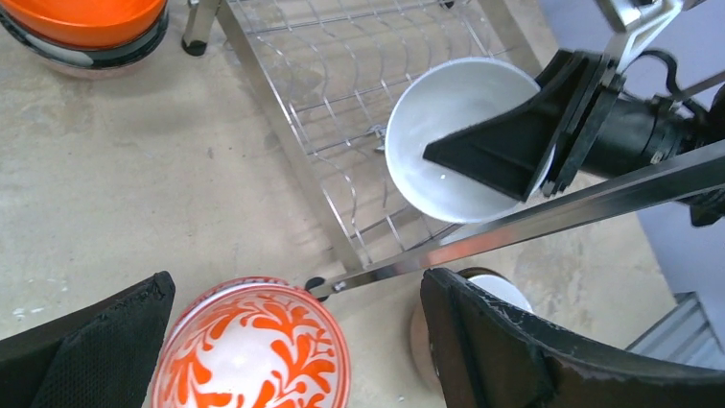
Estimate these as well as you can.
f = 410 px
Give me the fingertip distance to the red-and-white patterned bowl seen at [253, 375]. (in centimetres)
15.5
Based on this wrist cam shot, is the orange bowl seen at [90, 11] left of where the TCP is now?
yes
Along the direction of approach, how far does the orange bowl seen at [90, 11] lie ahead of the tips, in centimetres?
21.5
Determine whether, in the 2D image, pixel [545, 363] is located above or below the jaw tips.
below
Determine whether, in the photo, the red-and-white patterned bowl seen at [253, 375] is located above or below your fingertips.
below
